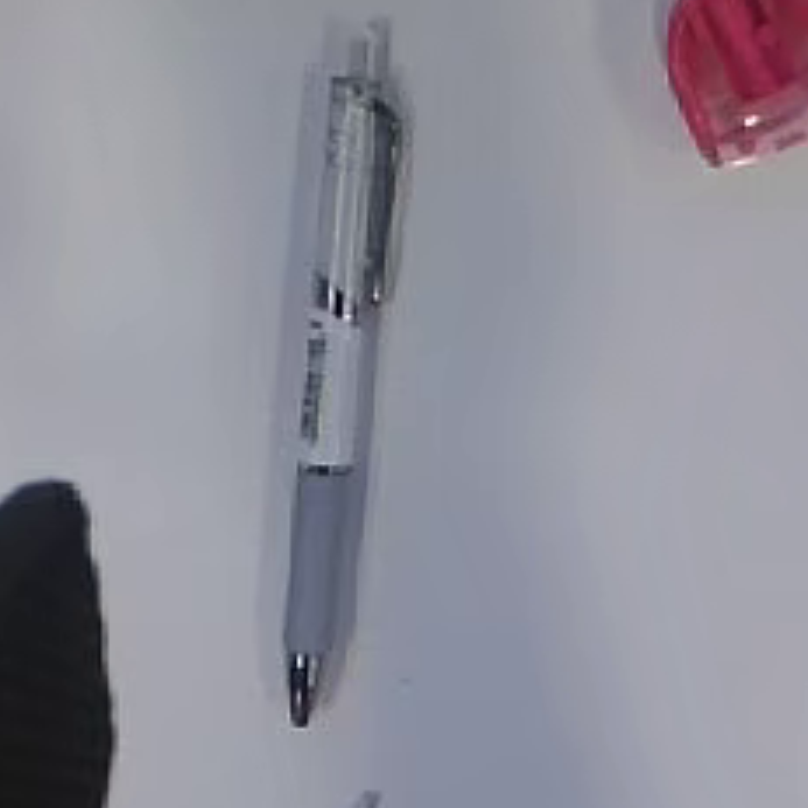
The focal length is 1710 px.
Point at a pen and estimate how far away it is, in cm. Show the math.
Location: (362, 162)
Edges: (302, 726), (375, 30)
Size in the image = sqrt((375 - 302)**2 + (726 - 30)**2) = 700 px
Real size ~ 15.1 cm
Depth = focal length * real size / size in the image = 1710 * 15.1 / 700 = 36.9 cm
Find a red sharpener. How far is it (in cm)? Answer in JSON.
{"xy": [764, 75], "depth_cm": 35.6}
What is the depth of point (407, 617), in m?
0.376
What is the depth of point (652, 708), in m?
0.371
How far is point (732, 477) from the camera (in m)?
0.369
